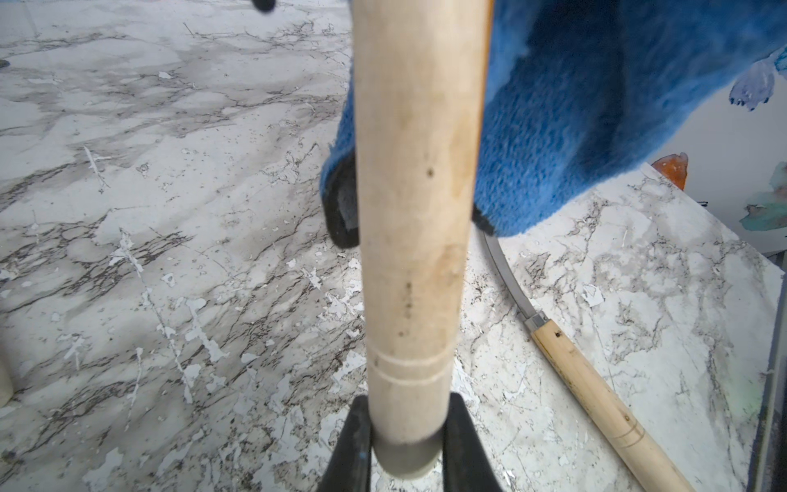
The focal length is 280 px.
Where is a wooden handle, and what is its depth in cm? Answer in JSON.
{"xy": [588, 393], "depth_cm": 19.3}
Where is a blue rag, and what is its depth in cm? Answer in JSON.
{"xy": [602, 72], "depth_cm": 6.9}
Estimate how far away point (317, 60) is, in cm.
34.4
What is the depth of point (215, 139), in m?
0.246
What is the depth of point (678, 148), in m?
0.436
